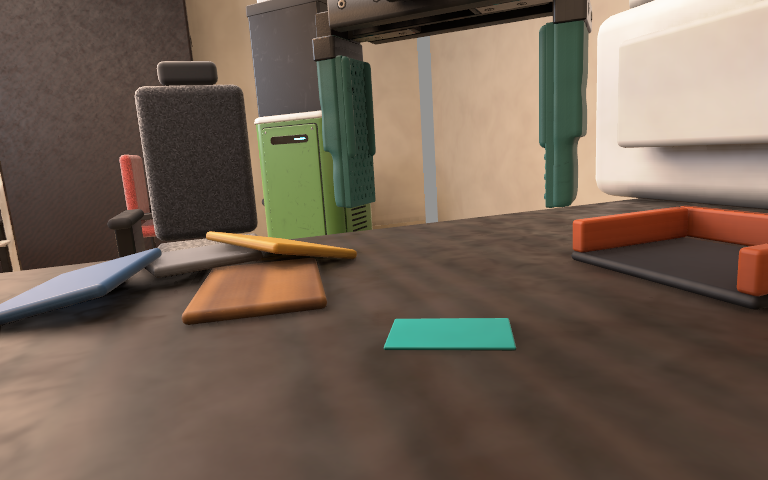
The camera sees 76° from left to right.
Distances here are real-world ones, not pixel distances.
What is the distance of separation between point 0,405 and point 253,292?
14.9 centimetres

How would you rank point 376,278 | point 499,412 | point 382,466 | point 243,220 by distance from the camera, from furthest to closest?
point 243,220 > point 376,278 > point 499,412 > point 382,466

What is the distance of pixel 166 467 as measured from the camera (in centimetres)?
16.5

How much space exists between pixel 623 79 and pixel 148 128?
1929 millimetres

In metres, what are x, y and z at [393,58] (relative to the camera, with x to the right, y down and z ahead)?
(0.093, -1.775, 4.833)

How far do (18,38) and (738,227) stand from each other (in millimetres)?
4412

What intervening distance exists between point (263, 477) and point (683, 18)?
2.366 ft

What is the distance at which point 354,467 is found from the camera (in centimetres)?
15.8

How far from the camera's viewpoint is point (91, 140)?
369.7 centimetres

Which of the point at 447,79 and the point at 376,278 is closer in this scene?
the point at 376,278

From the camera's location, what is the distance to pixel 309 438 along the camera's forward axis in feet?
0.578

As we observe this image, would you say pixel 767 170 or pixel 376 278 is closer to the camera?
pixel 376 278

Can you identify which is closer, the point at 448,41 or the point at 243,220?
the point at 243,220

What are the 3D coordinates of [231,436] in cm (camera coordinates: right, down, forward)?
(-5.6, 7.2, 18.1)

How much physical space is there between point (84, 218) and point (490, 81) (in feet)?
10.937

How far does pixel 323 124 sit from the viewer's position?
0.251 metres

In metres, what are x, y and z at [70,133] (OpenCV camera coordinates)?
(-2.313, -0.786, 3.646)

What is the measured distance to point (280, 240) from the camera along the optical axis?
46.7 centimetres

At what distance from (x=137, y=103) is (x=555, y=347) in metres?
2.203

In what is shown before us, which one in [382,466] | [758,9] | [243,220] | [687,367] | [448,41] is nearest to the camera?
[382,466]

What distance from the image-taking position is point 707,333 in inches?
9.60

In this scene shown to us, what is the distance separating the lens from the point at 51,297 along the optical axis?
0.318 metres

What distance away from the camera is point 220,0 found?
4265 mm
